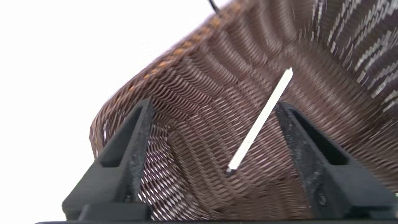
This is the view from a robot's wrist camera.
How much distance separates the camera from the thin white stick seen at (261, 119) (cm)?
24.3 centimeters
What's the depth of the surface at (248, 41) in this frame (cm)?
21.1 centimeters
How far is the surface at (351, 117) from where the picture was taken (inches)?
8.2 inches
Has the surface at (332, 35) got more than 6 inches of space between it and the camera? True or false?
true
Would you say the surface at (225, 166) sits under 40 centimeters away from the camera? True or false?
true
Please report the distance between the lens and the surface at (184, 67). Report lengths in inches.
7.9 inches
